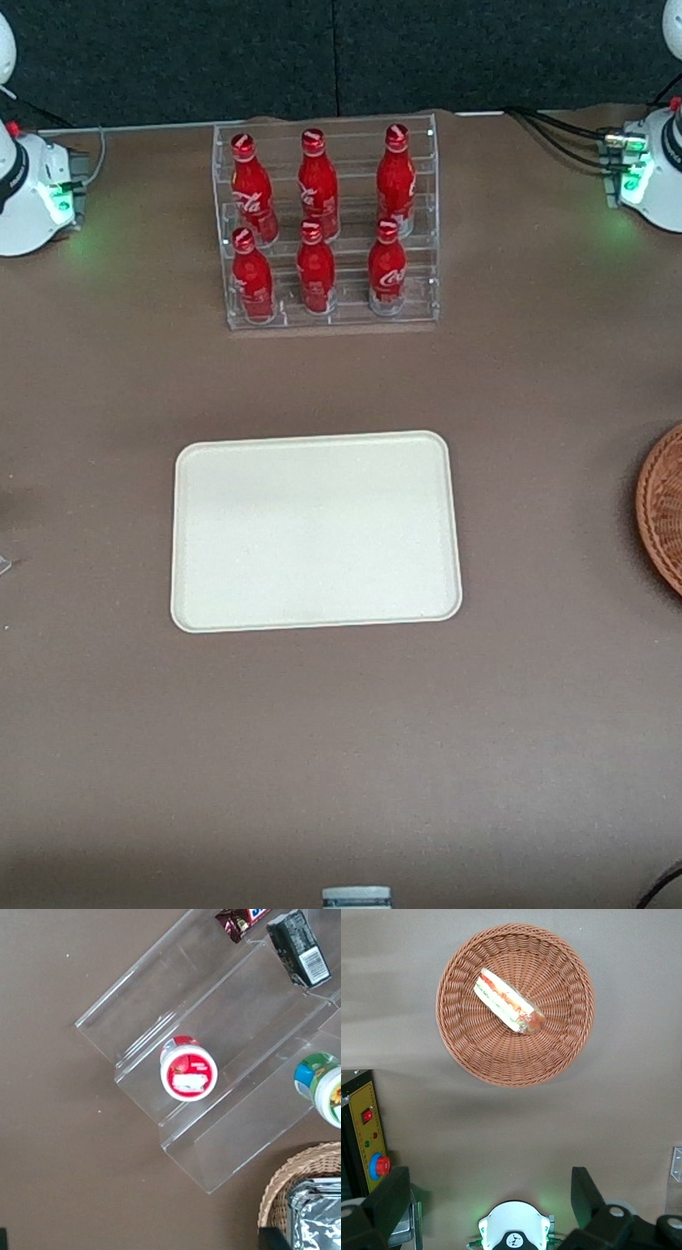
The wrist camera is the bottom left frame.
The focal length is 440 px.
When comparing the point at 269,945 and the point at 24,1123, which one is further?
the point at 24,1123

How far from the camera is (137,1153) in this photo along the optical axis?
62.4 cm

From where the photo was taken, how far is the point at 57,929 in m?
0.536

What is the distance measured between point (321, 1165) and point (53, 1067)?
396 mm

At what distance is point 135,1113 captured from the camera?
0.608m

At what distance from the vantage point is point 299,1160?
0.610 meters

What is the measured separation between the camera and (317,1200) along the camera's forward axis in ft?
1.915

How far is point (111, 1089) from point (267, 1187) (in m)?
0.263

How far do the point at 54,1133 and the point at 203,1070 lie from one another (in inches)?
11.80

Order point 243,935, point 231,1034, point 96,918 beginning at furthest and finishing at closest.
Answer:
point 231,1034 → point 96,918 → point 243,935

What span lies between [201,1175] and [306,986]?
0.297m

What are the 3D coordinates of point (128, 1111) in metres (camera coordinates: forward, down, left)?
(0.606, 0.044, 0.058)

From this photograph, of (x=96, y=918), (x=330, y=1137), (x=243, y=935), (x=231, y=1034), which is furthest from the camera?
(x=330, y=1137)

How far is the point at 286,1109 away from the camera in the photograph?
0.555 metres

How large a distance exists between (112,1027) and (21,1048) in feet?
0.409

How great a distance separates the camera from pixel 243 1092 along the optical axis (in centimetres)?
60.1

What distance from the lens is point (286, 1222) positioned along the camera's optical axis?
24.74 inches

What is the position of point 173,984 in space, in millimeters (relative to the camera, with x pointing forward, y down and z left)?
(563, -122, -4)

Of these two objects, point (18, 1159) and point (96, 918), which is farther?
point (18, 1159)

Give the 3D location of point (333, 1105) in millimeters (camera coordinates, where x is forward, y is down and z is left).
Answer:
(367, 21, -136)

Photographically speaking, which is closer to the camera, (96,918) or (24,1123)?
(96,918)

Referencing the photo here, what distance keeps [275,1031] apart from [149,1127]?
0.217 metres

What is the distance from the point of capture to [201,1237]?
0.667 meters
